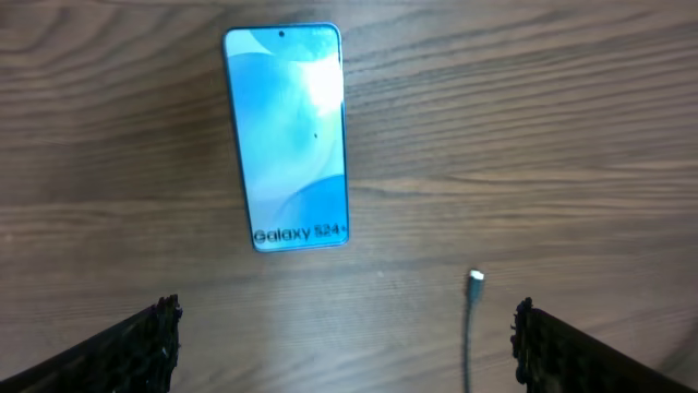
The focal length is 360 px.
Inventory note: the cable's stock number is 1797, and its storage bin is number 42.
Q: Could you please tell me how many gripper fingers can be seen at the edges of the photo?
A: Two gripper fingers.
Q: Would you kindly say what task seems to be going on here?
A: The gripper may be about to pick up the cable or plug it into the phone, though neither has been grasped yet.
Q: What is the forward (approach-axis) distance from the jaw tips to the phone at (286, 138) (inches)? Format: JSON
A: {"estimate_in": 6.5}
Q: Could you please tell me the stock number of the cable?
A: The cable's stock number is 1797.
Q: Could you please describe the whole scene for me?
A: A phone with a blue screen image and the words Galaxy S24+ lies on a brown wood-grain surface. A dark cable with a shiny metal tip comes in from the bottom edge, to the right of the phone. Black gripper fingers reach in from the two lower corners.
